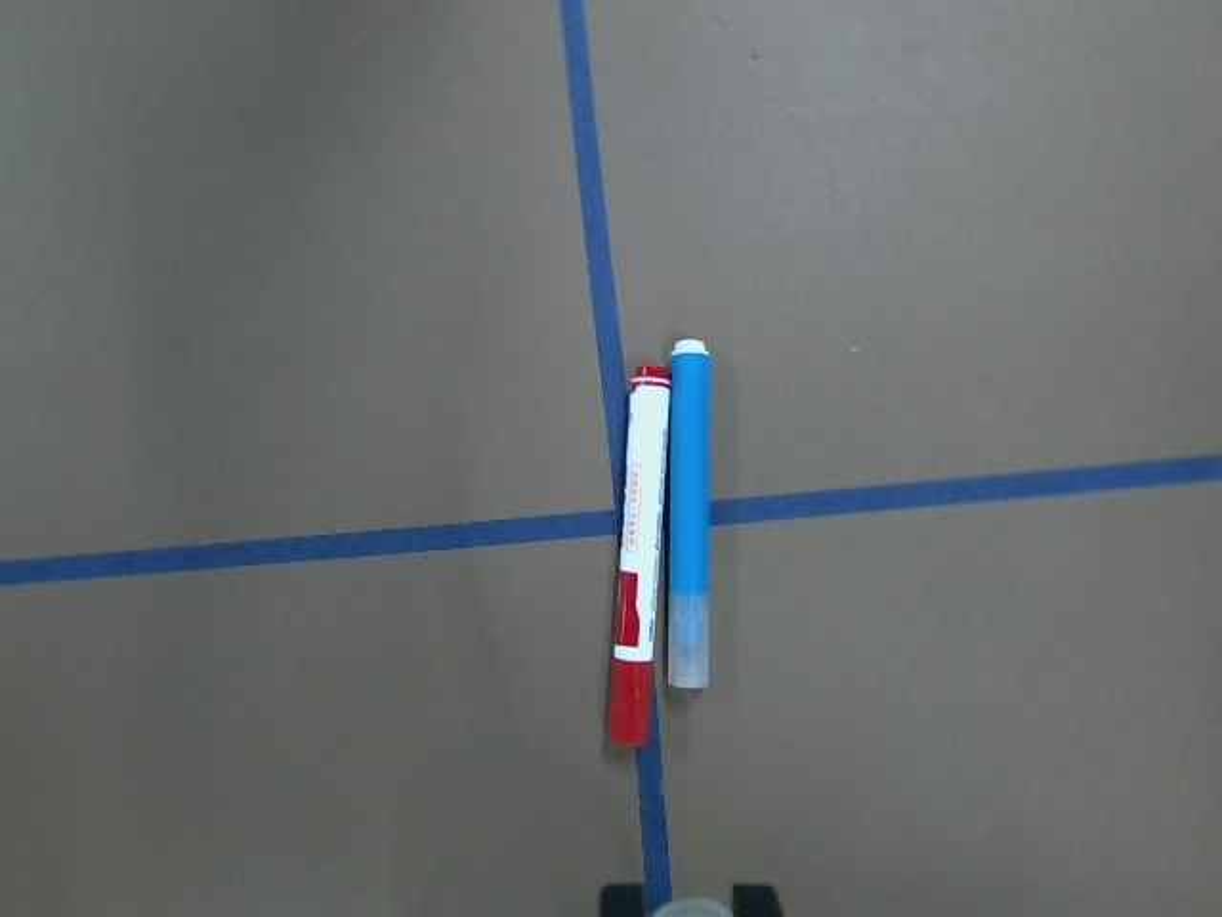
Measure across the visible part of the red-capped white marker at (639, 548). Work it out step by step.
True span ≈ 14.4 cm
Edges: (627, 743), (652, 366)
Span in pixels = √((652 - 627)² + (743 - 366)²) = 378 px
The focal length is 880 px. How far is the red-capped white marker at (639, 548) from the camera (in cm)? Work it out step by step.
Depth = focal length · true span / span in pixels = 880 · 14.4 / 378 = 33.5 cm
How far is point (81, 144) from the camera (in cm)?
37.6
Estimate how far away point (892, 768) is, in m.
0.338
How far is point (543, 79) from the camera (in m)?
0.370
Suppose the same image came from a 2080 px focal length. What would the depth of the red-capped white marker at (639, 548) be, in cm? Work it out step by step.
Depth = focal length · true span / span in pixels = 2080 · 14.4 / 378 = 79.2 cm
